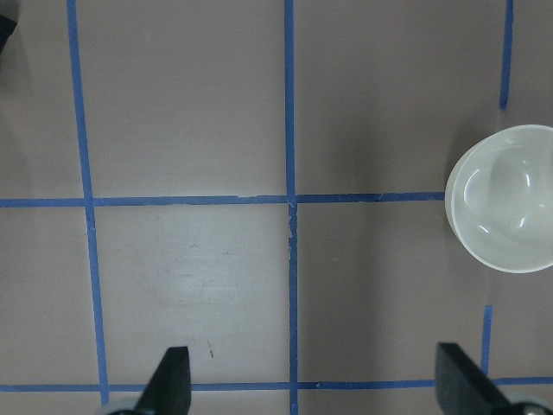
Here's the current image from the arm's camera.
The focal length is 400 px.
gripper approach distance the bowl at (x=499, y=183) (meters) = 0.31
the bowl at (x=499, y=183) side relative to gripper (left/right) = right
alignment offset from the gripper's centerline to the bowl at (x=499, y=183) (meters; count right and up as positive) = 0.24, 0.05
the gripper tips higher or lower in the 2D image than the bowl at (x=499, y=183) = lower
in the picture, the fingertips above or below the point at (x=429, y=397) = above
